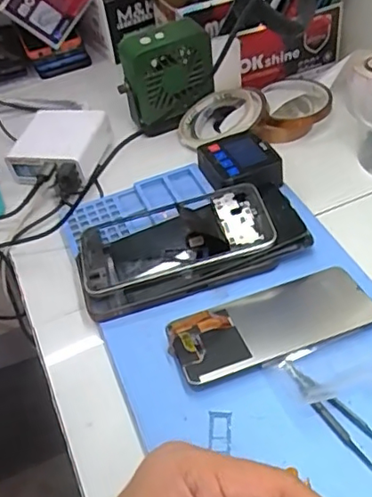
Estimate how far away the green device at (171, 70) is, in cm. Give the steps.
Edges: (166, 22), (165, 132)
True size ≈ 12.4 cm
Size in pixels = √((166 − 165)² + (132 − 22)²) = 110 px
Focal length ≈ 560 px
Distance = focal length × true size / size in pixels = 560 × 12.4 / 110 = 63.1 cm
